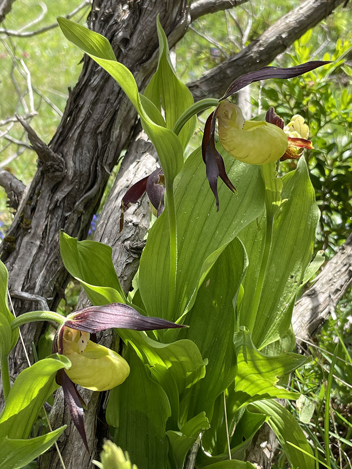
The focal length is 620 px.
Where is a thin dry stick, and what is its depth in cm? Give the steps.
Position in the image: (227, 427)
Edge pixels: (224, 391), (230, 458)
Span in pixels = √((230 - 224)² + (458 - 391)²) = 67 px
Actual span ≈ 2.7 cm
Distance = focal length · actual span / span in pixels = 620 · 2.7 / 67 = 25.0 cm
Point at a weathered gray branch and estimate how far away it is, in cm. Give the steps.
Position in the image: (45, 153)
Edge pixels: (17, 116), (63, 178)
Span in pixels = √((63 - 17)² + (178 - 116)²) = 77 px
Actual span ≈ 4.6 cm
Distance = focal length · actual span / span in pixels = 620 · 4.6 / 77 = 37.0 cm
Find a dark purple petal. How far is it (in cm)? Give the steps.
Position in the image: (115, 318)
Edge pixels: (68, 317), (185, 326)
Span in pixels = √((185 - 68)² + (326 - 317)²) = 117 px
Actual span ≈ 4.3 cm
Distance = focal length · actual span / span in pixels = 620 · 4.3 / 117 = 22.8 cm
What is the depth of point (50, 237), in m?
0.376
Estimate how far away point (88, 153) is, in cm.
38.8
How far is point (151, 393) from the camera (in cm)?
27.1
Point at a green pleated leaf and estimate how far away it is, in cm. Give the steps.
Position in the image: (280, 258)
Edge pixels: (257, 346), (303, 158)
Span in pixels = √((303 - 257)² + (346 - 158)²) = 194 px
Actual span ≈ 9.3 cm
Distance = focal length · actual span / span in pixels = 620 · 9.3 / 194 = 29.7 cm
